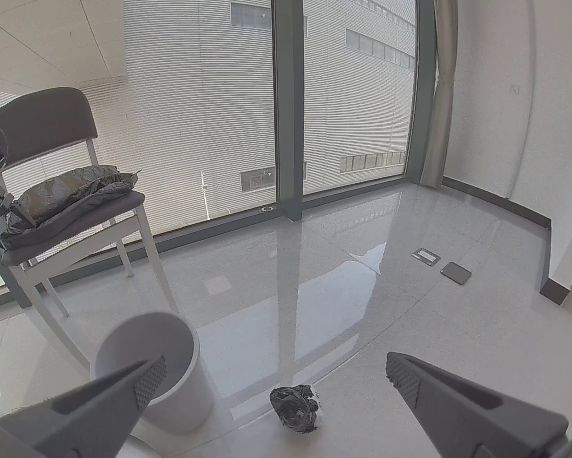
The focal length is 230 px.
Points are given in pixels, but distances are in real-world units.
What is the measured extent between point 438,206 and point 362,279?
1212 millimetres

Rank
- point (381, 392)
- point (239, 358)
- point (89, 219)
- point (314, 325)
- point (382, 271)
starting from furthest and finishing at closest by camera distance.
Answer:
point (382, 271) → point (314, 325) → point (239, 358) → point (381, 392) → point (89, 219)

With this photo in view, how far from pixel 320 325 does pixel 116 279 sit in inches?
34.84

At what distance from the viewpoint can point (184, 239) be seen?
111.6 centimetres

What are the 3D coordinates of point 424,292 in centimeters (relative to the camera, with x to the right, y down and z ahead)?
(55.9, 24.5, 83.6)

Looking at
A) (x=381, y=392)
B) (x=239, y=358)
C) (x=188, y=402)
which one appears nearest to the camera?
(x=188, y=402)

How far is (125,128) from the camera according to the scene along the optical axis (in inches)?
33.41

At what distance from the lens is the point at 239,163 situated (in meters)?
1.23

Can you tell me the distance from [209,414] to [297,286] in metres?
0.54

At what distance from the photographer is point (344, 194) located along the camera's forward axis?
1687mm

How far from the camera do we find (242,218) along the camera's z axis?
1.27m

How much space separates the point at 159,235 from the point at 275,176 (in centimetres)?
74.4

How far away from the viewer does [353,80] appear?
143.9 cm

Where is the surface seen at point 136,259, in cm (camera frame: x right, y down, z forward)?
(-72.6, 14.2, 99.0)

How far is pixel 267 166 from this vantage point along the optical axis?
1.33 metres

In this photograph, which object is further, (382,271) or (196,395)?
(382,271)

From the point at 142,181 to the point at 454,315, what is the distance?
1.45m

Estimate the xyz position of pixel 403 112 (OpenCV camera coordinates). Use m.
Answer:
(1.070, -1.060, 1.880)

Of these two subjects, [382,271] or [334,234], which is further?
[334,234]

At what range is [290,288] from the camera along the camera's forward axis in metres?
0.87

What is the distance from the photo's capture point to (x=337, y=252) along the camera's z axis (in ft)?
3.57

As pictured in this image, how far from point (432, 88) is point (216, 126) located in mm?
1938

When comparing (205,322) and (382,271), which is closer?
(205,322)
